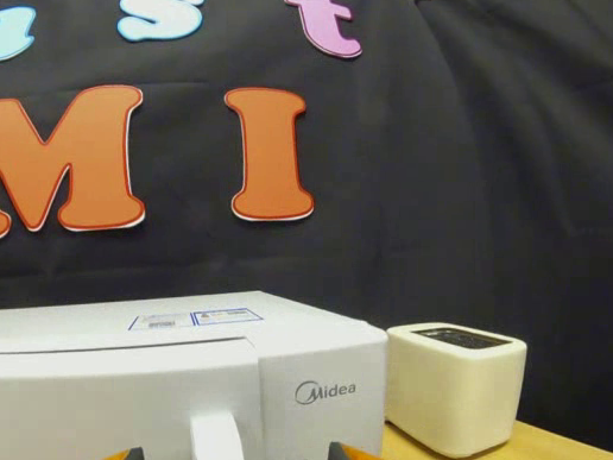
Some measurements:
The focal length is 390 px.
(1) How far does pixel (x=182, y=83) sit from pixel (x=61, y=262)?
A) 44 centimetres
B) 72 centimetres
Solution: A) 44 centimetres
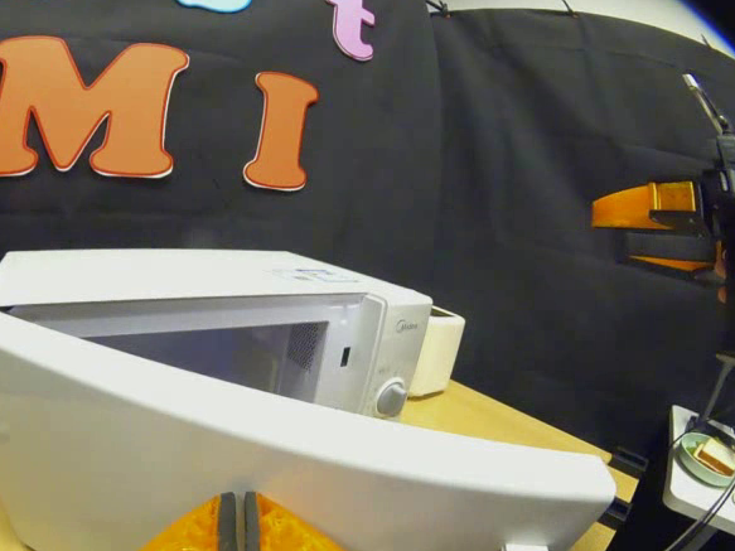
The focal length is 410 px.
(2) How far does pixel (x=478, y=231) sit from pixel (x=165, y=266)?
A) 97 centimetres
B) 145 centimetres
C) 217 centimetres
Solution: A) 97 centimetres
